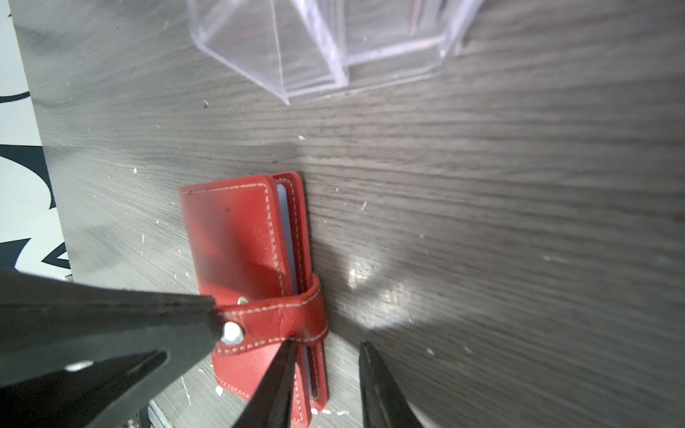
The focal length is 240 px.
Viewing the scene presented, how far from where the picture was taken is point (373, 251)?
0.086 meters

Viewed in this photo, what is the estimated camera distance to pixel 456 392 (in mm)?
78

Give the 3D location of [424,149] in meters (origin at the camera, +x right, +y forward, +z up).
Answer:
(0.028, 0.070, 0.018)

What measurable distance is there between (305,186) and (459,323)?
0.228 feet

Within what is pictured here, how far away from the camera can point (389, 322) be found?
8.7 centimetres

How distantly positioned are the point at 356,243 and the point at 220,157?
86 mm

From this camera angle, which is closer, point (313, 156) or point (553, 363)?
point (553, 363)

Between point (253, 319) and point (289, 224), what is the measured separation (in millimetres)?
36

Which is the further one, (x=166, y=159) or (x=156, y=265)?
(x=156, y=265)

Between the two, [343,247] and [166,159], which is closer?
[343,247]

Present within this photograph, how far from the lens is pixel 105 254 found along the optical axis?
11.70 inches

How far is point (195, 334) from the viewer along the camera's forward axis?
0.081m

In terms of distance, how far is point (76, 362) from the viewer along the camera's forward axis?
0.213 ft

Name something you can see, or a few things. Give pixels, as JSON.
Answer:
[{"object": "clear acrylic box", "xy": [315, 45]}]

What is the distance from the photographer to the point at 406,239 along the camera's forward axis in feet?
0.257

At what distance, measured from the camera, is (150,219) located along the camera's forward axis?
196 mm

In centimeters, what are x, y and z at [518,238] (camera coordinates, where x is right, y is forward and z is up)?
(4.9, 6.1, -0.5)

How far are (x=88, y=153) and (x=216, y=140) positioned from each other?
24.7 centimetres
